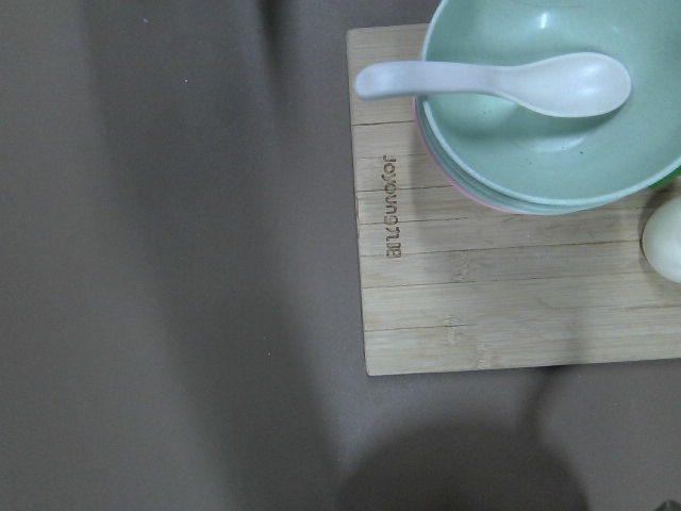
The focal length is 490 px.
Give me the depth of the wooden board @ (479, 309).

13.7 in, roughly.

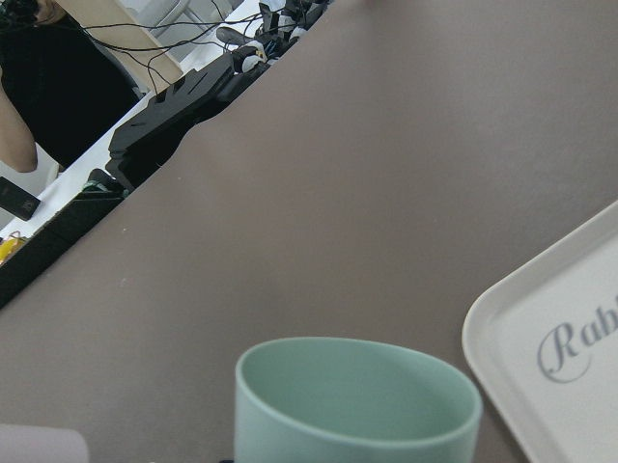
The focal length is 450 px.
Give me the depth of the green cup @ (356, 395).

6.5 in, roughly.

